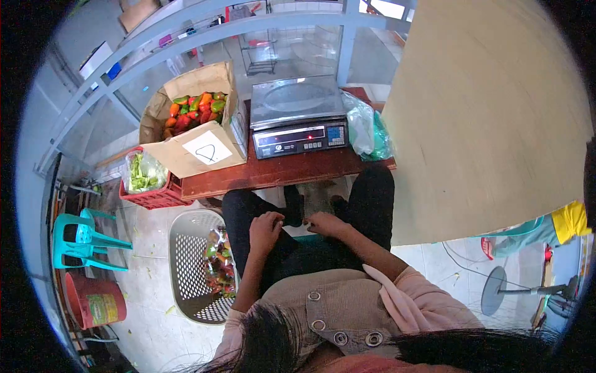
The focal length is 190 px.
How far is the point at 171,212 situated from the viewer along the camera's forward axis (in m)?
1.01

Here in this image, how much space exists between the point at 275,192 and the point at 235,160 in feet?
1.44

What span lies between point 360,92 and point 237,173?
2.171 ft

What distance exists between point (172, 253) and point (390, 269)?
0.78 m

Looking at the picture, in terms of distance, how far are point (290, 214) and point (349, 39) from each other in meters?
0.86

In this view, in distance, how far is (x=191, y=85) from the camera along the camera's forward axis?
2.011 ft

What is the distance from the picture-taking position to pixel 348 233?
1.515ft

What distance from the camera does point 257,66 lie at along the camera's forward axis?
10.541 feet

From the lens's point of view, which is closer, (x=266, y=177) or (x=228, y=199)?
(x=228, y=199)

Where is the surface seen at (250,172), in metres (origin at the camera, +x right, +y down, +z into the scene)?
(-0.205, -0.037, 0.680)

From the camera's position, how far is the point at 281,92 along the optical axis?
67.3 cm

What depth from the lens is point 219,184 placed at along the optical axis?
66.6 centimetres

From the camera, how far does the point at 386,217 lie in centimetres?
54.8

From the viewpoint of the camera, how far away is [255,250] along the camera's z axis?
1.522 feet

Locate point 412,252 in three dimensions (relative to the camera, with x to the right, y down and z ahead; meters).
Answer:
(0.657, 0.428, 0.989)

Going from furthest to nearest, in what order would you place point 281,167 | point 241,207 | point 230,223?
point 281,167
point 241,207
point 230,223

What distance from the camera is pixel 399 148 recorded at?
2.145 feet

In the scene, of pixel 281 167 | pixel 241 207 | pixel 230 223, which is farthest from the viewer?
pixel 281 167

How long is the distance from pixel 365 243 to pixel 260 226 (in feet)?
0.92

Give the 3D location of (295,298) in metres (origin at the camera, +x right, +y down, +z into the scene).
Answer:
(-0.018, 0.186, 0.268)

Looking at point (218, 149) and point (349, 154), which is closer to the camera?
point (218, 149)

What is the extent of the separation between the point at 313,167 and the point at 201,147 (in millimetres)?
393

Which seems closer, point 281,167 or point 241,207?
point 241,207
